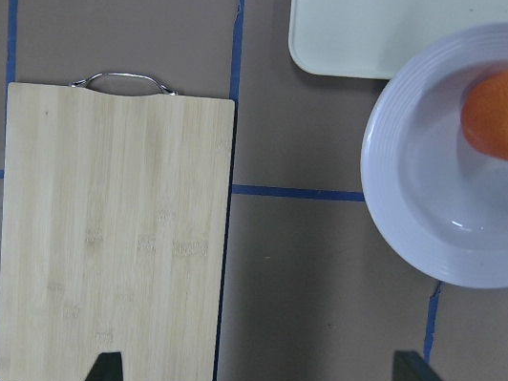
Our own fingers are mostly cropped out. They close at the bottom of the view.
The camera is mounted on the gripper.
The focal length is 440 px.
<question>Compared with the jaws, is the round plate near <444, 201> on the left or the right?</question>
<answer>right</answer>
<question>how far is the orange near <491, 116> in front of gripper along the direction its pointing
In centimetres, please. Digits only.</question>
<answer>23.9</answer>
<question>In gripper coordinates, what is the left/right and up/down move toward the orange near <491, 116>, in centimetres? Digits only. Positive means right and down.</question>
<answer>[22.7, -11.0]</answer>
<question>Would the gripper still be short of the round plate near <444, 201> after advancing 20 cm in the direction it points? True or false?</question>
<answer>true</answer>
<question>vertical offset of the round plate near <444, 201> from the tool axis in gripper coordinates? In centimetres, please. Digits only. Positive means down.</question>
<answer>-2.8</answer>
